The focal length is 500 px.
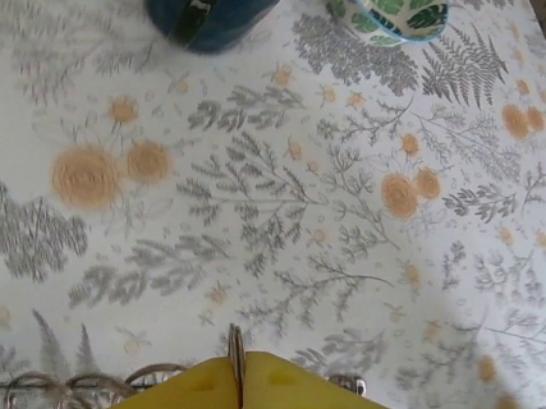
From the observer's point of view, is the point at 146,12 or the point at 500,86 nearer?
the point at 146,12

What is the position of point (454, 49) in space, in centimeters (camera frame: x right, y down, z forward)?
(19.1, -16.4, 53.9)

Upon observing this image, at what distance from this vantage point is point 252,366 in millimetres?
84

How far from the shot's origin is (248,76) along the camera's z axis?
1.259 feet

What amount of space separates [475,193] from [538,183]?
0.362ft

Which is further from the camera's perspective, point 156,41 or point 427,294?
point 427,294

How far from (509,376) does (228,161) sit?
0.309 metres

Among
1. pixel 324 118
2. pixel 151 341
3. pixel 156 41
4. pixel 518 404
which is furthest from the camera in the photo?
pixel 518 404

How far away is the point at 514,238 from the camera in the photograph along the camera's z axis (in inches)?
19.80

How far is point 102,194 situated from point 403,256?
24.7 centimetres

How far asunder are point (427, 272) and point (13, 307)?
317 millimetres

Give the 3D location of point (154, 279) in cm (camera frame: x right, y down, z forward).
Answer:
(-7.3, 4.6, 30.2)

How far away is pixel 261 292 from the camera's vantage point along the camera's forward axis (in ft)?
1.113

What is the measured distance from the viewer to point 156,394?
0.075 metres

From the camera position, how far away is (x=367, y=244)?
1.316 feet

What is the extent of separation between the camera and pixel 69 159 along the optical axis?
0.964 ft

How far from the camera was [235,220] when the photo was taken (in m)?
0.344
